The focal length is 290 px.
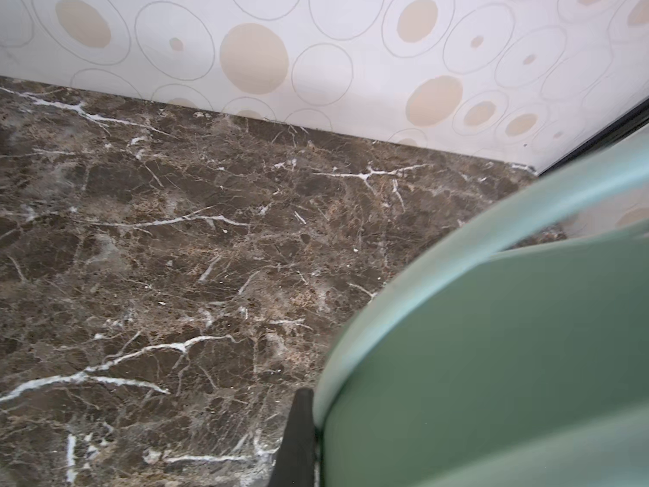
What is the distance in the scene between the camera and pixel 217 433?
1.070 feet

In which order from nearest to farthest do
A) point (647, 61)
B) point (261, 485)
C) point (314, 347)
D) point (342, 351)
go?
point (342, 351)
point (261, 485)
point (314, 347)
point (647, 61)

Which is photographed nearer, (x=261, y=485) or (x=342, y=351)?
(x=342, y=351)

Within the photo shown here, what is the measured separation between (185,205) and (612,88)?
0.802 meters

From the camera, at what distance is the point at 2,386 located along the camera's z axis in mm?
287

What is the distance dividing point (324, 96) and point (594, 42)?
0.448m

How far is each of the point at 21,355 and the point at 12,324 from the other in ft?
0.115

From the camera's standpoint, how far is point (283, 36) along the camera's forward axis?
42.4cm

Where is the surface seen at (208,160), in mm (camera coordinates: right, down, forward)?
(-186, -124, 463)

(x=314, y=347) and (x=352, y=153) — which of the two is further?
(x=352, y=153)

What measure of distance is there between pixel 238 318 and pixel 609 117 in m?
0.839

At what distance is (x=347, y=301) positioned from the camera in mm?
438

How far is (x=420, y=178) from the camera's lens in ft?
1.966

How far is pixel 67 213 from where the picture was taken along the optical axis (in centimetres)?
36.9

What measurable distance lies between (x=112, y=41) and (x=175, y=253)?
294 mm

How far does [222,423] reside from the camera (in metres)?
0.331

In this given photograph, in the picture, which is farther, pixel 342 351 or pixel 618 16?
pixel 618 16

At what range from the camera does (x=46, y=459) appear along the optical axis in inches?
10.91

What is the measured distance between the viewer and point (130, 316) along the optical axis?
0.345m

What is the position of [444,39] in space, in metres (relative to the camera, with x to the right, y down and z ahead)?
(0.187, -0.298, 0.453)

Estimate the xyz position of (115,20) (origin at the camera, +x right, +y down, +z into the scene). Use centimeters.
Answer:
(-27.9, -27.8, 38.2)

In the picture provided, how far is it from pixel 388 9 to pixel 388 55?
2.55 inches

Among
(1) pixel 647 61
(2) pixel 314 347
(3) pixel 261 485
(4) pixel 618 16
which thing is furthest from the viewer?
(1) pixel 647 61
